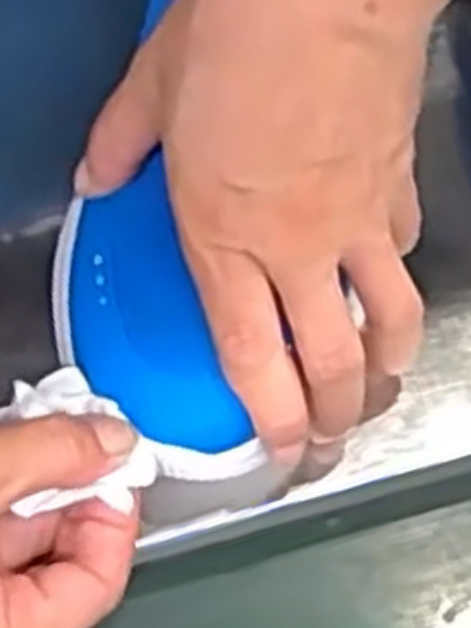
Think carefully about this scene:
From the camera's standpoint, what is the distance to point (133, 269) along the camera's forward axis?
35.8 centimetres

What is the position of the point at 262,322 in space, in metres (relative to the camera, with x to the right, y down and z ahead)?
(0.007, 0.002, 0.332)

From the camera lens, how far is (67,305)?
1.240 feet

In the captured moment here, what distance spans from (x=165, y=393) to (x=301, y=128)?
8.1 centimetres

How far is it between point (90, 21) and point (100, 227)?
0.14 m

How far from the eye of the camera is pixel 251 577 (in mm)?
385

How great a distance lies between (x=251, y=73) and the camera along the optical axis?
12.30 inches

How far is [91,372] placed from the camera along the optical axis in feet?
1.17

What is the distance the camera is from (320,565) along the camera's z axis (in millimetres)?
387

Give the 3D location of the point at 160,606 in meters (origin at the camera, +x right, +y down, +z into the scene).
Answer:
(-0.023, 0.090, 0.380)

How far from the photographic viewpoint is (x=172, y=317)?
0.35m

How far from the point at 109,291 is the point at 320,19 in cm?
10.1

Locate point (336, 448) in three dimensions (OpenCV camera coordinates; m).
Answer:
(0.030, 0.041, 0.376)

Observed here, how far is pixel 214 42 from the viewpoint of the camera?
0.31 meters

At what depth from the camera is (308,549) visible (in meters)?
0.39
